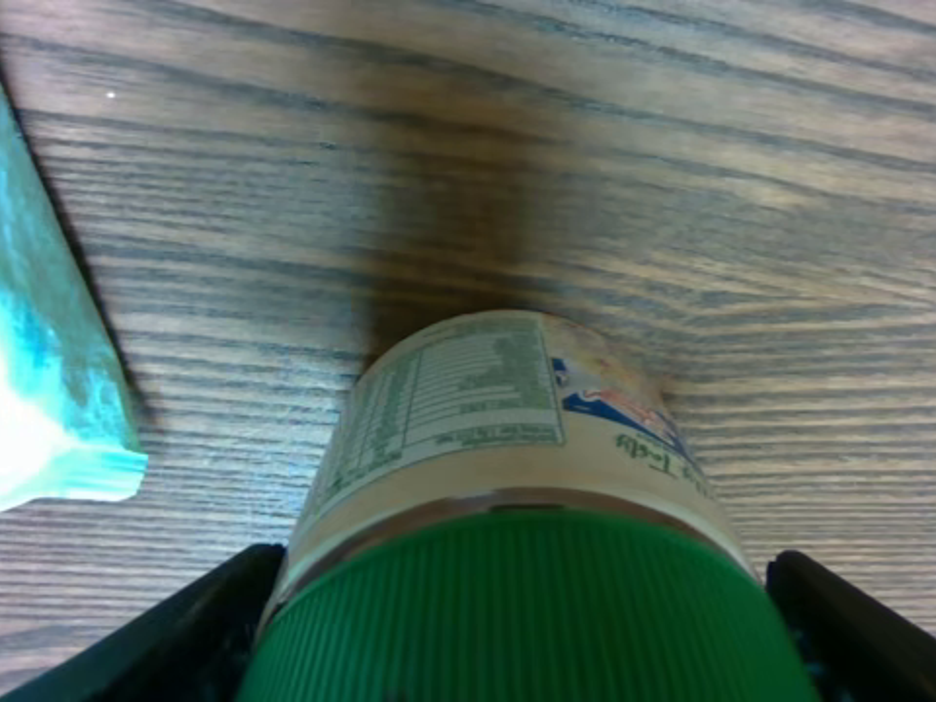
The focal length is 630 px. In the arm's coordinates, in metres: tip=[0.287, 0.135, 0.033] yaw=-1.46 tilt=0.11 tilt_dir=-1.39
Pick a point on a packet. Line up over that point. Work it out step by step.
Packet: pixel (24, 426)
Spot straight below the gripper: (511, 436)
Gap right in the image ~ -0.082 m
Gap up in the image ~ 0.016 m
Image right, in the arm's axes = (cos(yaw), sin(yaw)) = (cos(-1.46), sin(-1.46)) = (0.111, -0.994)
Image up, in the arm's axes = (-sin(yaw), cos(yaw)) = (0.994, 0.111)
Move = gap right * image right + gap up * image up = -0.082 * (0.111, -0.994) + 0.016 * (0.994, 0.111) = (0.007, 0.083) m
New position = tip + move = (0.287, 0.135) + (0.007, 0.083) = (0.294, 0.218) m
Distance to move = sqrt(0.007**2 + 0.083**2) = 0.083 m
Lined up already (within 0.02 m)? 0.083 >= 0.02, so no
